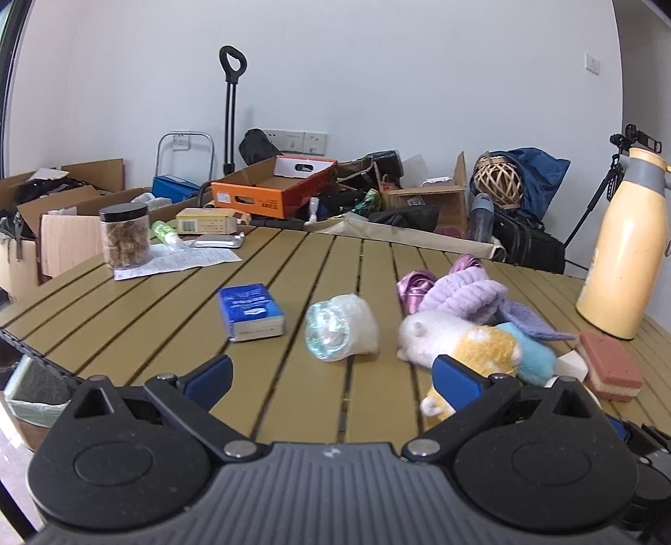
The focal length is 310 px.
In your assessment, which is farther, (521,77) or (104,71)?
(104,71)

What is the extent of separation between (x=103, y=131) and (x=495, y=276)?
5.820 ft

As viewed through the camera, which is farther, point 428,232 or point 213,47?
point 213,47

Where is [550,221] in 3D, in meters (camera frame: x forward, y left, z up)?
(1.098, -0.926, 0.251)

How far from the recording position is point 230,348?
0.931 ft

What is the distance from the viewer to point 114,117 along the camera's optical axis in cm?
111.8

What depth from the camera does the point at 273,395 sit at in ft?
0.77

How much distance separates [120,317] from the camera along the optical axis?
0.30 metres

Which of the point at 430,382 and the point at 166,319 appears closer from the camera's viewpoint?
the point at 430,382

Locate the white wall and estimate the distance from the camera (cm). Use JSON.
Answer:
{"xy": [378, 84], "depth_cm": 101.7}

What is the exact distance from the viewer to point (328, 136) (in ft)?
3.66

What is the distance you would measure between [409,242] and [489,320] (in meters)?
0.40

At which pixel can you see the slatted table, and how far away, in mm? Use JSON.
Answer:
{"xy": [318, 260], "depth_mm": 532}

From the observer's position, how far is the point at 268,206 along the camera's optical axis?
720mm

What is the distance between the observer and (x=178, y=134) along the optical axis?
3.766ft

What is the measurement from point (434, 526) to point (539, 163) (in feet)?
4.01

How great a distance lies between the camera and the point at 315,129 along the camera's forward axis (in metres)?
1.11

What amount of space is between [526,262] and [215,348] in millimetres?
680

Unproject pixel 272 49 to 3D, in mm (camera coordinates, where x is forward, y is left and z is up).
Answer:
(991, 249, 925)
